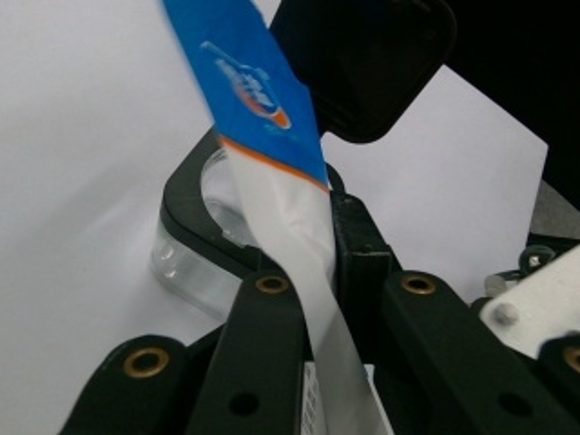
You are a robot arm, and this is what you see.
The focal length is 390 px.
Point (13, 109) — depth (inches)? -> 9.4 inches
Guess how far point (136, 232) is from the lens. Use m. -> 0.232 meters
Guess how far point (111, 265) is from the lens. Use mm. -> 217 millimeters
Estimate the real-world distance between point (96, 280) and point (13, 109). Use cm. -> 12.5 centimeters
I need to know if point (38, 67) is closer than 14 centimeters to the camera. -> no
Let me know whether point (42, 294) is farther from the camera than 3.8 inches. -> yes
